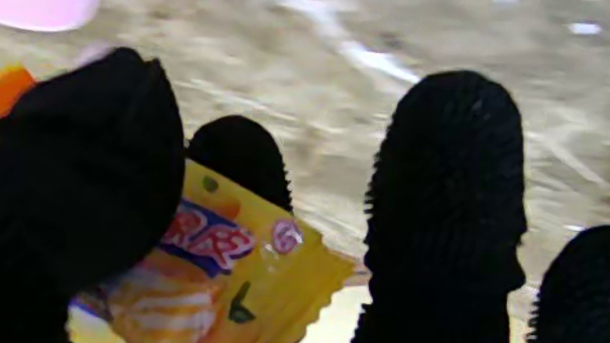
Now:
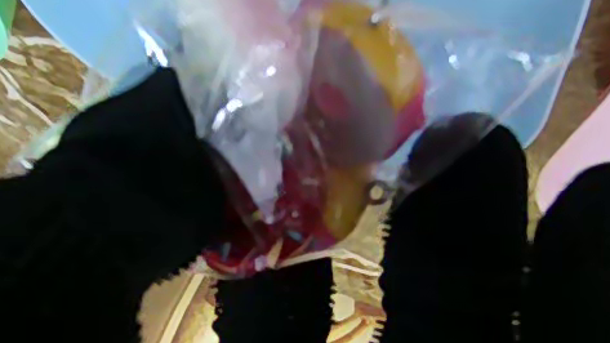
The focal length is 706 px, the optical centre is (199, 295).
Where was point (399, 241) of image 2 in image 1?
on the gripper
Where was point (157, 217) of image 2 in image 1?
on the gripper
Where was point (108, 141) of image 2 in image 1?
on the gripper
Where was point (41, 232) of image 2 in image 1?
on the gripper
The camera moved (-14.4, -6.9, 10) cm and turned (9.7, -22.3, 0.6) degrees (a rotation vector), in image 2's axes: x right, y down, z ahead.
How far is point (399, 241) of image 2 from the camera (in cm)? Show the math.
Match in image 1: it moves with the camera, so can't triangulate
Depth by eye ≈ 11.2 cm
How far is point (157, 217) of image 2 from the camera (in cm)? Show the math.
Match in image 1: it moves with the camera, so can't triangulate
Depth by eye ≈ 8.2 cm
